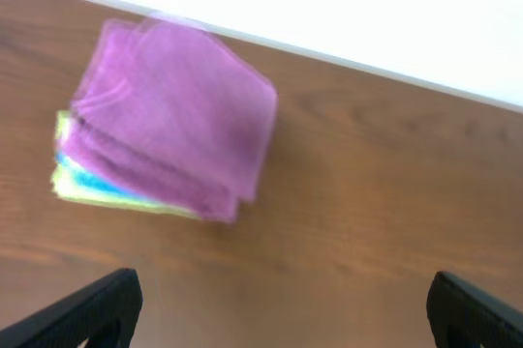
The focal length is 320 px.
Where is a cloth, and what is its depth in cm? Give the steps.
Pixel: (174, 102)
Edge pixels: (146, 196), (204, 32)
Size in the image = √((204 - 146)² + (196 - 32)²) = 174 px
Real size ≈ 15.6 cm
Depth = focal length × real size / size in the image = 320 × 15.6 / 174 = 28.7 cm
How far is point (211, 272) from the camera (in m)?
0.348
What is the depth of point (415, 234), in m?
0.457
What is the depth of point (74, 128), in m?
0.247
